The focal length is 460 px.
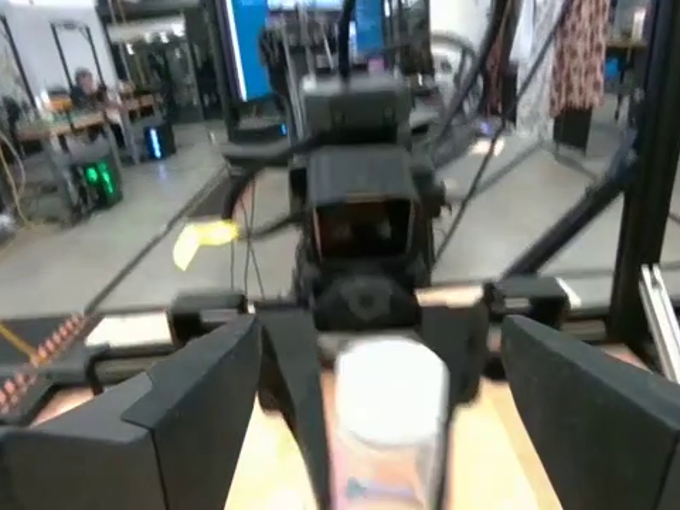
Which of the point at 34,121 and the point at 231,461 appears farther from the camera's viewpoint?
the point at 34,121

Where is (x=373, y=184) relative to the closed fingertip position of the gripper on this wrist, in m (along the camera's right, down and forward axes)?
(0.005, -0.049, 0.083)

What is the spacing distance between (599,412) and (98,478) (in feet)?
0.233

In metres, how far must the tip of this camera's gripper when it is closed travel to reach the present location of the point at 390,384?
0.028

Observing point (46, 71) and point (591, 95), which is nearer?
point (591, 95)

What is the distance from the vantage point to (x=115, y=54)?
4.750 m

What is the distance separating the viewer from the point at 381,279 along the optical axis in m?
0.218

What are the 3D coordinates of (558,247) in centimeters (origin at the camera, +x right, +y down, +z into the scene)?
(24.4, -0.9, 51.2)

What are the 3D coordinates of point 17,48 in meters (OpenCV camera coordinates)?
(-3.082, -1.970, 4.327)

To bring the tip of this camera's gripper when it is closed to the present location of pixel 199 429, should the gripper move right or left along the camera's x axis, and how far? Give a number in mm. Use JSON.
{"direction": "left", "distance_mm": 32}

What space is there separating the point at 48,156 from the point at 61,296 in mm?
2039

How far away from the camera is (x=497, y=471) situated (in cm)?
41.6

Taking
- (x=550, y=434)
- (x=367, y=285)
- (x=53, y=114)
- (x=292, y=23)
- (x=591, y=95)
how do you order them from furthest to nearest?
(x=53, y=114) > (x=591, y=95) > (x=292, y=23) > (x=367, y=285) > (x=550, y=434)

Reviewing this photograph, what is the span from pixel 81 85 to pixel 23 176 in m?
1.186

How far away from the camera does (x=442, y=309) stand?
0.199m

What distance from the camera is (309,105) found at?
245 mm

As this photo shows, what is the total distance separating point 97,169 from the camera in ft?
13.897

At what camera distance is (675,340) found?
49.1 cm

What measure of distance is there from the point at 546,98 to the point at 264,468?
15.588 feet

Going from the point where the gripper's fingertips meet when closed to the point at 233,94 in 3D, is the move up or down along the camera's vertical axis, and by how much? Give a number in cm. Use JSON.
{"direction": "up", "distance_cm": 42.9}

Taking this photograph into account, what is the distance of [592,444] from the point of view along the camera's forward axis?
0.243 feet

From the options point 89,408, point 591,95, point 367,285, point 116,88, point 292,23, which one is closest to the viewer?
point 89,408

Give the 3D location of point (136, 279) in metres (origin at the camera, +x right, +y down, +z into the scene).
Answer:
(-1.280, 0.157, 2.867)

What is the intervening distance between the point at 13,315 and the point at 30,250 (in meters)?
1.173

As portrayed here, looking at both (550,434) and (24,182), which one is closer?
(550,434)

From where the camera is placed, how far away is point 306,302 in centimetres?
20.5

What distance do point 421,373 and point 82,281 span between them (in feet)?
10.661
